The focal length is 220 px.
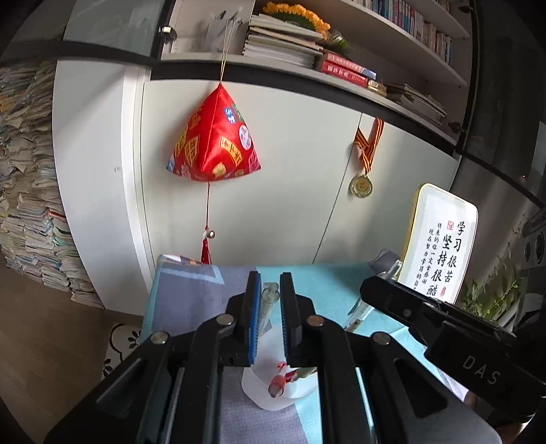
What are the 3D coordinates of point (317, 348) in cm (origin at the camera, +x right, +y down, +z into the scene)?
(1.6, 4.6, 6.7)

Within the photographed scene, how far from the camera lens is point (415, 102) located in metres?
0.564

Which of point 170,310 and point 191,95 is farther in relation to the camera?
point 191,95

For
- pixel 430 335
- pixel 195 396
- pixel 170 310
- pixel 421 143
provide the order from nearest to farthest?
pixel 195 396, pixel 430 335, pixel 170 310, pixel 421 143

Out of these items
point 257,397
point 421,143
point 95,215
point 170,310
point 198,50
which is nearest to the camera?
point 257,397

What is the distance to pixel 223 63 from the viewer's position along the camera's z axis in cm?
34.5

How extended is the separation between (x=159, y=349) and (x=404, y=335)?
37.6 cm

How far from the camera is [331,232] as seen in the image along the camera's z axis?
25.22 inches

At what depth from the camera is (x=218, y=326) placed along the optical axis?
0.231 feet

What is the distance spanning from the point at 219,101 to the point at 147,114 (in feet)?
0.587

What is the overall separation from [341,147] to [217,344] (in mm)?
525

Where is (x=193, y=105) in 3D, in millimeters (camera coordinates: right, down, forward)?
(-169, -247, 383)

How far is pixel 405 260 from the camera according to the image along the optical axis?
1.003 feet

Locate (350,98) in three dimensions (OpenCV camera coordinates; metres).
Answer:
(0.192, -0.308, 0.444)

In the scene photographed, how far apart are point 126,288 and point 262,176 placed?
552 millimetres

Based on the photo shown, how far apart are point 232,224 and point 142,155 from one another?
0.962 ft

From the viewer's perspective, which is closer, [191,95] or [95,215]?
[191,95]

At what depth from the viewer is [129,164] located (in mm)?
398

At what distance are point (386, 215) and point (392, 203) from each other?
0.047 meters

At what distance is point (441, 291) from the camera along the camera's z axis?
308 millimetres

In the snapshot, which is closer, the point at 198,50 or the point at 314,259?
the point at 198,50

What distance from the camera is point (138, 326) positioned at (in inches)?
25.22

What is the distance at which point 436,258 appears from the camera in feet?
0.995
